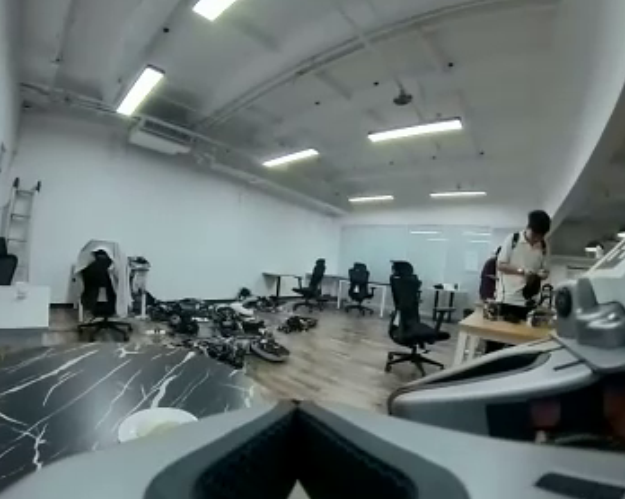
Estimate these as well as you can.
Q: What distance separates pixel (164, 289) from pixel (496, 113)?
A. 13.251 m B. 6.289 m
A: B.
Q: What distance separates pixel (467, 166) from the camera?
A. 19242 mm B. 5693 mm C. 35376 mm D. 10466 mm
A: B.
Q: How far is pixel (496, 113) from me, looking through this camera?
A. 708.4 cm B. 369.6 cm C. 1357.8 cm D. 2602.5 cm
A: B.
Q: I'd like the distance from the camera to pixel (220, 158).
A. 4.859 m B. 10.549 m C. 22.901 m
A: A.
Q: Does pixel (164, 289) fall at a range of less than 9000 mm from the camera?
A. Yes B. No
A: A.
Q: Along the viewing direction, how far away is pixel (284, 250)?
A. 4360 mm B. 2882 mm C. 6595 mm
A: C.
